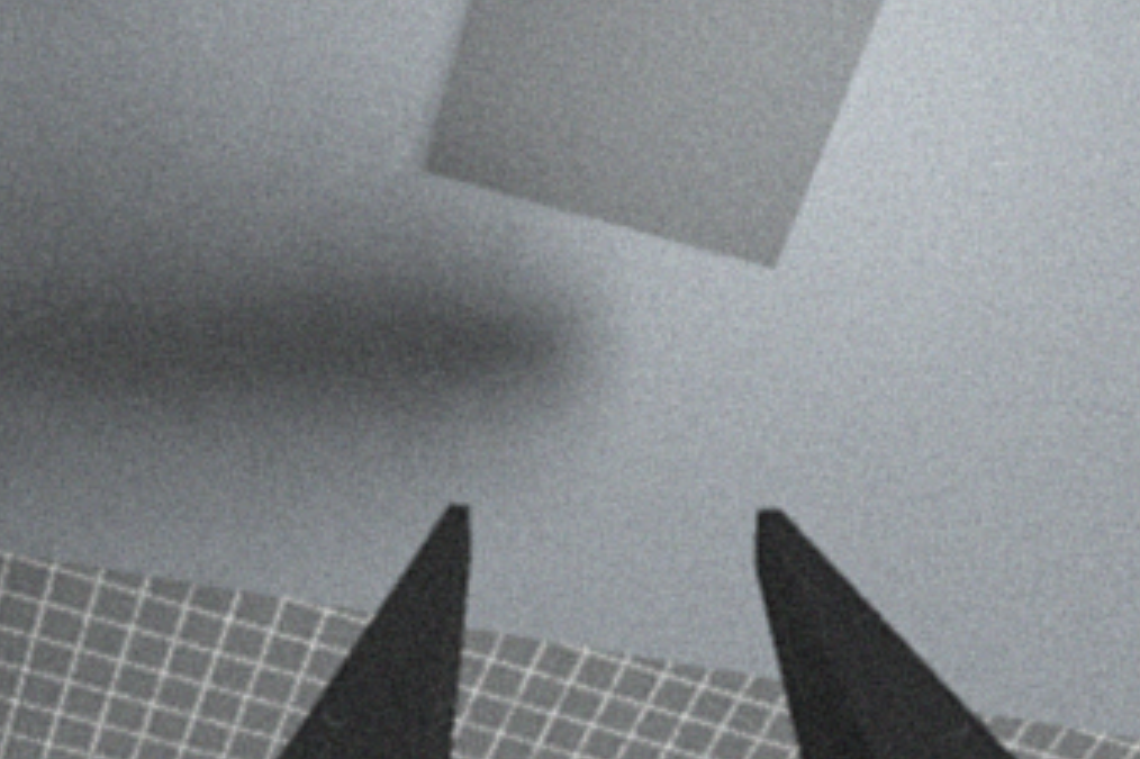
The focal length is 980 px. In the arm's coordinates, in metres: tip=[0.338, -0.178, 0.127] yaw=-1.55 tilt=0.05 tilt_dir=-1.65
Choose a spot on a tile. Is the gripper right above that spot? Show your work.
Tile: pixel (662, 25)
Going straight down, the gripper lands at: (580, 352)
Gap right in the picture ≈ 0.014 m
Gap up in the picture ≈ 0.072 m
Picture right, in the arm's axes = (cos(yaw), sin(yaw)) = (cos(-1.55), sin(-1.55)) = (0.021, -1.000)
Picture up, in the arm's axes = (-sin(yaw), cos(yaw)) = (1.000, 0.021)
Move = gap right × picture right + gap up × picture up = 0.014 × (0.021, -1.000) + 0.072 × (1.000, 0.021) = (0.072, -0.012) m
Goal = tip + move = (0.338, -0.178) + (0.072, -0.012) = (0.410, -0.190) m
Distance to move = √(0.072² + (-0.012)²) = 0.073 m
Lined up (within 0.02 m)? 0.073 ≥ 0.02, so no
